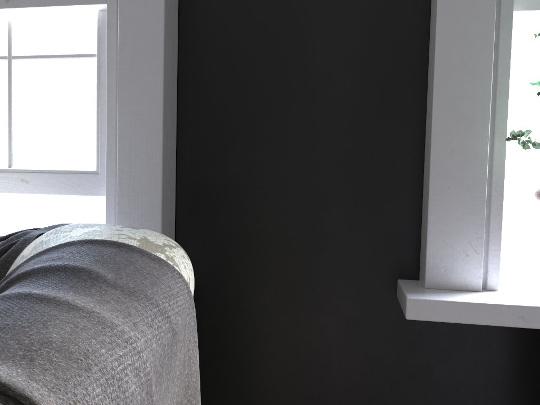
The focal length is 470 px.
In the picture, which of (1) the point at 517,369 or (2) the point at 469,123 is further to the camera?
(1) the point at 517,369

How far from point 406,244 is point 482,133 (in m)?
0.46

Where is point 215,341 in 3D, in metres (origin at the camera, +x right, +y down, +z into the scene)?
(-0.21, 0.51, 1.84)

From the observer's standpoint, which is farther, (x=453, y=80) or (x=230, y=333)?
(x=230, y=333)

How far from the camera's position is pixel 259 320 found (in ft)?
5.93

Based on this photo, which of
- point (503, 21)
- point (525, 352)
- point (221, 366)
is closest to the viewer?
point (503, 21)

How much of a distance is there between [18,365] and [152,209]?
1.23 metres

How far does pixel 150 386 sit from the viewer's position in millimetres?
605

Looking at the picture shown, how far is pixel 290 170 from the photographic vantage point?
5.77 ft

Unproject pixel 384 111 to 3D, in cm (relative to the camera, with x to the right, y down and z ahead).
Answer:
(41, -36, 169)

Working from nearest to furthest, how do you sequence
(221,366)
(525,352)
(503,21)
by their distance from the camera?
(503,21) < (525,352) < (221,366)

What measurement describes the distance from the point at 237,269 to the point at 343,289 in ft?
1.35

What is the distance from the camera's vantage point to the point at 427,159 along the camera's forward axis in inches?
62.4

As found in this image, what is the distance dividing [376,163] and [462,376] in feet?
2.71

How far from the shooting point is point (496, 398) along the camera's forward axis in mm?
1667

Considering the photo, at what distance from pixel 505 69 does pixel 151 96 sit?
1204 millimetres

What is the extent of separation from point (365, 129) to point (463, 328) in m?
0.80

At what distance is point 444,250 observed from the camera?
1.54 m

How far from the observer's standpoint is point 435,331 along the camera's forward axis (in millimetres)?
1693

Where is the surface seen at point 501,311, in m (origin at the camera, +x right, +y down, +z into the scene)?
(0.68, 0.29, 1.37)

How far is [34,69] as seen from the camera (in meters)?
1.89

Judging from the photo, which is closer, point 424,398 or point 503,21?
point 503,21

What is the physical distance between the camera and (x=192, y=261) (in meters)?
1.84
